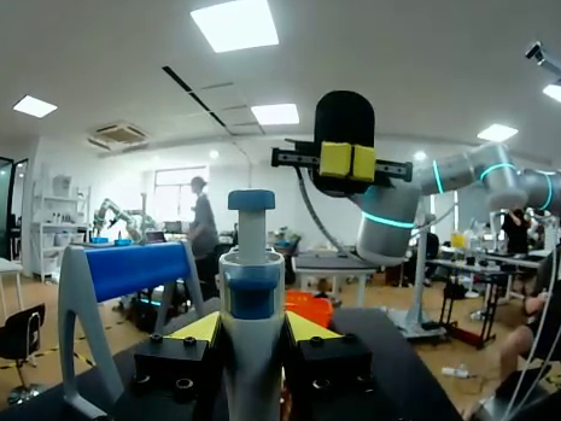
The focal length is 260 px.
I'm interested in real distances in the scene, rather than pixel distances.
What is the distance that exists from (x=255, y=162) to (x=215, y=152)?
1.082 meters

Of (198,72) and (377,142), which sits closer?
(198,72)

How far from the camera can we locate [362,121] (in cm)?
25.7

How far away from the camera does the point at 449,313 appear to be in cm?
225.2

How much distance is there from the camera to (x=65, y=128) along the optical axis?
9.755 feet

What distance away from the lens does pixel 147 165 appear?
5.482 m

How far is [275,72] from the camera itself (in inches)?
96.13

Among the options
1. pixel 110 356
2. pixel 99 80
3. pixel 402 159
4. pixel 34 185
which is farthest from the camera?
pixel 402 159

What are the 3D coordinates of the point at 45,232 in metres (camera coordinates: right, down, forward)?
(-3.910, 0.332, 2.934)

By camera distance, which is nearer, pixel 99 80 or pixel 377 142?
pixel 99 80

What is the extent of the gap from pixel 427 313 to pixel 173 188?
5816mm

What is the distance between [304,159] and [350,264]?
6.867ft

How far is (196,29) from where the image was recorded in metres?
1.656

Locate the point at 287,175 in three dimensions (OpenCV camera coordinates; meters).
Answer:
(0.166, -0.768, 5.620)

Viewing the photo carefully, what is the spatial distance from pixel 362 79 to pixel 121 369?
3.005 m

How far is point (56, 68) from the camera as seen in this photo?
156.1cm

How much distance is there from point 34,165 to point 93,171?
1438mm

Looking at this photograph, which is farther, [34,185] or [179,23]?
[34,185]

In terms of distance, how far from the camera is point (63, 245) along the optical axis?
328.8cm

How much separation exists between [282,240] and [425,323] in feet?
9.161

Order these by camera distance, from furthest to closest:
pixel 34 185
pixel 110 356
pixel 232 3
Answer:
pixel 34 185 → pixel 232 3 → pixel 110 356

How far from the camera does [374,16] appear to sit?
4.886ft

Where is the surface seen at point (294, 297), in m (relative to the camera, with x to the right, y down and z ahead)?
(0.053, 0.294, 0.837)
